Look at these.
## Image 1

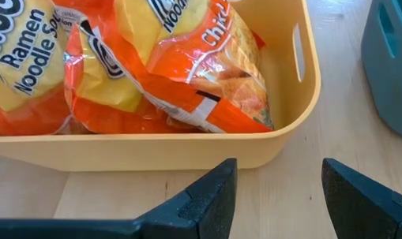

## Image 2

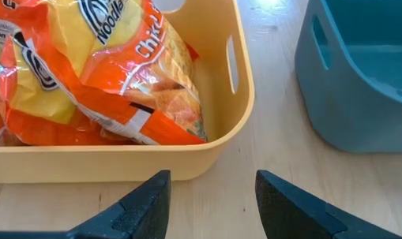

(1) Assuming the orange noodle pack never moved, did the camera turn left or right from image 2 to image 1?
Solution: Left
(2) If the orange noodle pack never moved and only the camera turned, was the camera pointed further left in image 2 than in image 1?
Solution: No
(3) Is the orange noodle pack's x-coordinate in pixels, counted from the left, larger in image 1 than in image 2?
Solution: Yes
